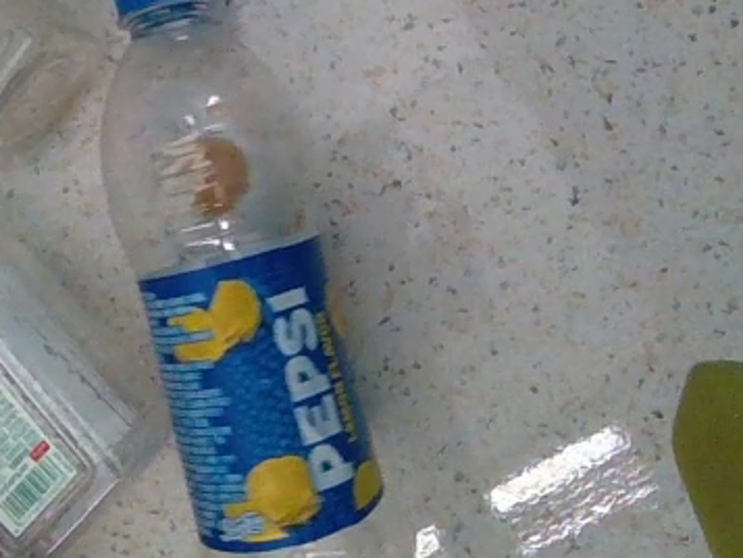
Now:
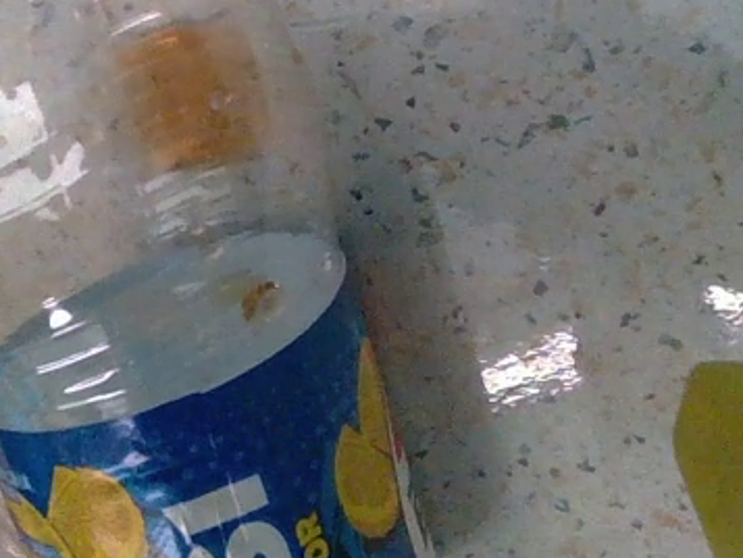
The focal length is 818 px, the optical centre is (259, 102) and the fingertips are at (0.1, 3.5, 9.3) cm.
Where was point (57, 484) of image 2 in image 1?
[218, 290]
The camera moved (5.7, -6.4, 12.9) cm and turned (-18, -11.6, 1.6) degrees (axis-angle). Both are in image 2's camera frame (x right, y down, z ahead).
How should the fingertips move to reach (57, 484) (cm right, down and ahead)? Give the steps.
Match in image 1: (218, 290)
Lens distortion: small
With the camera's turn undone = (218, 290) rotated by (18, 11.6, -1.6) degrees = (387, 28)
Parallax in y = 28 - 484 = -456 px
Pixels from centre = 28 - 102 = -74 px
Depth = (focal length * move down - pixels from centre * move ahead) / parallax = (818 * (-6.4) - (-74) * 12.9) / (-456) = (-5235.2 - (-954.6)) / (-456) = -4280.6 / (-456) = 9.4 cm
Right of the camera = (x - centre x) * depth / focal length = (57 - 259) * 9.4 / 818 = -2.3 cm
Down from the camera = (y - centre y) * depth / focal length = (484 - 102) * 9.4 / 818 = 4.4 cm
From the fingertips = (right, down, depth) - fingertips = (-2.3, 4.4, 9.4) - (0.1, 3.5, 9.3) = (-2.4, 0.9, 0.1) cm
Between the fingers? maybe
